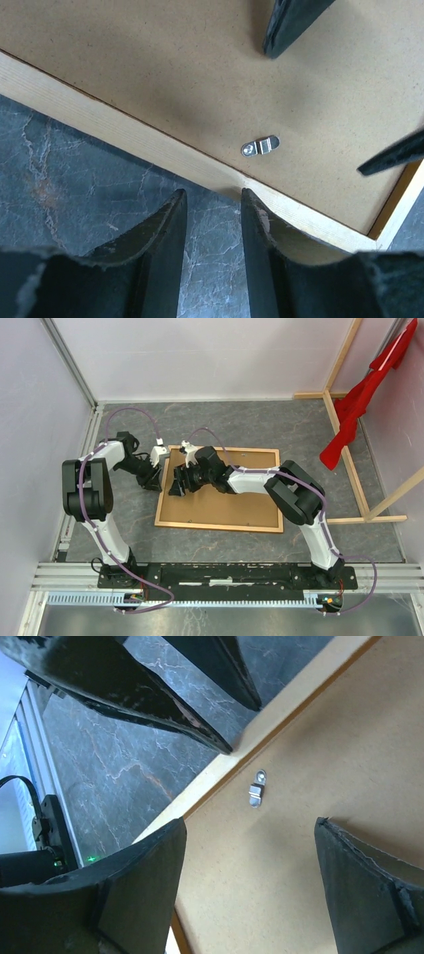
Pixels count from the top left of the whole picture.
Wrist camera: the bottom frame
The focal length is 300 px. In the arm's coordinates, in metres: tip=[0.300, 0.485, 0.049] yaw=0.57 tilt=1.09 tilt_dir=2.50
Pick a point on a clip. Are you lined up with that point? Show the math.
Clip: at (257, 789)
Going straight down, the gripper lands at: (277, 823)
Gap right in the picture ≈ -0.013 m
Gap up in the picture ≈ 0.021 m
Picture right, in the arm's axes = (cos(yaw), sin(yaw)) = (cos(0.57), sin(0.57)) = (0.842, 0.540)
Picture up, in the arm's axes = (-sin(yaw), cos(yaw)) = (-0.540, 0.842)
Move = gap right × picture right + gap up × picture up = -0.013 × (0.842, 0.540) + 0.021 × (-0.540, 0.842) = (-0.022, 0.011) m
Target = tip + move = (0.300, 0.485) + (-0.022, 0.011) = (0.278, 0.496) m
Length of the move = √((-0.022)² + 0.011²) = 0.025 m
Lined up (within 0.02 m)? 0.025 ≥ 0.02, so no
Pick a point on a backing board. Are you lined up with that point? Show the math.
Backing board: at (408, 764)
Going straight down, the gripper lands at: (277, 823)
Gap right in the picture ≈ 0.070 m
Gap up in the picture ≈ 0.028 m
Picture right, in the arm's axes = (cos(yaw), sin(yaw)) = (cos(0.57), sin(0.57)) = (0.842, 0.540)
Picture up, in the arm's axes = (-sin(yaw), cos(yaw)) = (-0.540, 0.842)
Move = gap right × picture right + gap up × picture up = 0.070 × (0.842, 0.540) + 0.028 × (-0.540, 0.842) = (0.044, 0.061) m
Target = tip + move = (0.300, 0.485) + (0.044, 0.061) = (0.344, 0.546) m
Length of the move = √(0.044² + 0.061²) = 0.075 m
Lined up (within 0.02 m)? 0.075 ≥ 0.02, so no
